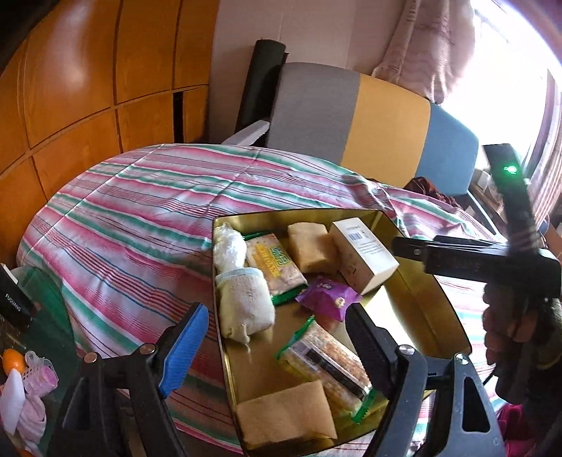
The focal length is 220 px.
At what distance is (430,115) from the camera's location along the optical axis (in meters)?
0.712

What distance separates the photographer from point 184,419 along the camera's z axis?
143 millimetres

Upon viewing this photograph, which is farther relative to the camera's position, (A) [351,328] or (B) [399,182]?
(B) [399,182]

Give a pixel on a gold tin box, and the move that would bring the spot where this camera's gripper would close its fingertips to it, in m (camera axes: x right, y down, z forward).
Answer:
[427,302], offset (0.219, 0.049, 0.120)

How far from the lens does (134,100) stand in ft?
1.929

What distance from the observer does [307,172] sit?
511mm

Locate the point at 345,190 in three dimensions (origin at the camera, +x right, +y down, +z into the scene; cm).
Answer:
(16.1, -12.8, 47.6)

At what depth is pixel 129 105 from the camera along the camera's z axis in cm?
58.0

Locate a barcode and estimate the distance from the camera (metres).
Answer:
(355, 236), 0.277 metres

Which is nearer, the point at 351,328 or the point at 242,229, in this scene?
the point at 351,328

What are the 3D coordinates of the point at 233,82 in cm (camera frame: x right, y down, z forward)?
(-26.1, -98.8, 102.6)

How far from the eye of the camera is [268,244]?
0.292 meters

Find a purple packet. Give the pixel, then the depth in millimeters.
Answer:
(328,297), 227 millimeters

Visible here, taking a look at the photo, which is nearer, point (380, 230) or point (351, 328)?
point (351, 328)

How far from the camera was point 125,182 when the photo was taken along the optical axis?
0.416 meters

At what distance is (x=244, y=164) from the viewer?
0.501 meters

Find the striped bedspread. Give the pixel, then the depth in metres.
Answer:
(140, 218), 0.330 metres

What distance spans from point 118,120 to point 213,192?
2.090 feet

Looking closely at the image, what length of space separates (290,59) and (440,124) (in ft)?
2.819

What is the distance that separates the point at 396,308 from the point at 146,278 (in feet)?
1.137

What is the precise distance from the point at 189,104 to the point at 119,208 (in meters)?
0.909
